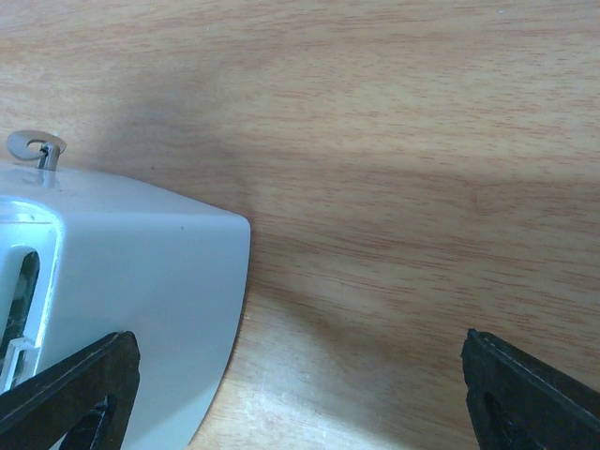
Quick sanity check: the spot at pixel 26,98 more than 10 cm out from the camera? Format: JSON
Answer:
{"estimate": true}
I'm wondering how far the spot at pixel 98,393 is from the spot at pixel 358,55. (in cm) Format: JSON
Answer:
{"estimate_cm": 12.1}
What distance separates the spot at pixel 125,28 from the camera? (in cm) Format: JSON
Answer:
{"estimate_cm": 17.6}
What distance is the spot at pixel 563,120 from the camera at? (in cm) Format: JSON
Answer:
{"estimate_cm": 9.7}
